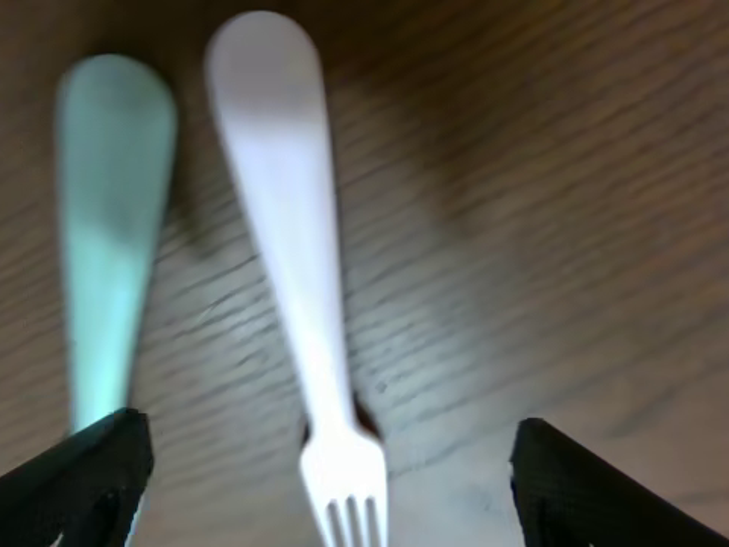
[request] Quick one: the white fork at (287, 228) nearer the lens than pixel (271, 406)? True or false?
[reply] true
